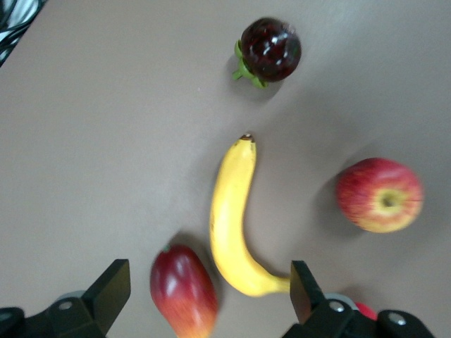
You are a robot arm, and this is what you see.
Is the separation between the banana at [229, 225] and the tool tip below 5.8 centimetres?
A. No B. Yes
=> A. No
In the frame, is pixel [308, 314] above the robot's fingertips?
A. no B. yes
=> A. no
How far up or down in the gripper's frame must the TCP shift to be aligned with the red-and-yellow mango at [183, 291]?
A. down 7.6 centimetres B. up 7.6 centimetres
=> A. down 7.6 centimetres
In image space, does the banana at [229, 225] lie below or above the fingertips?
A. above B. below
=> A. above
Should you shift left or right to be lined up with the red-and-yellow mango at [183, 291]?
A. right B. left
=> B. left
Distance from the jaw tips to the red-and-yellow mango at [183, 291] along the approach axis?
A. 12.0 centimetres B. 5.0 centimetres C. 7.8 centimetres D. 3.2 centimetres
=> A. 12.0 centimetres
